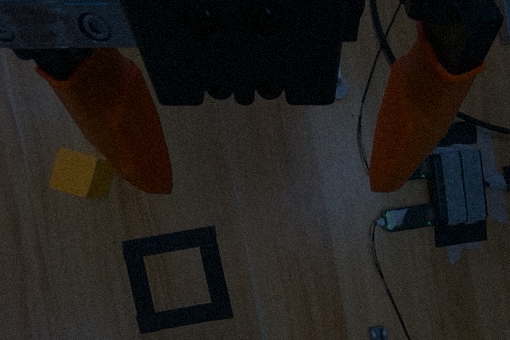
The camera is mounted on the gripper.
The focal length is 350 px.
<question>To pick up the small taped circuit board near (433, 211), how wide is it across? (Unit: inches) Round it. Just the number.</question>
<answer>1</answer>
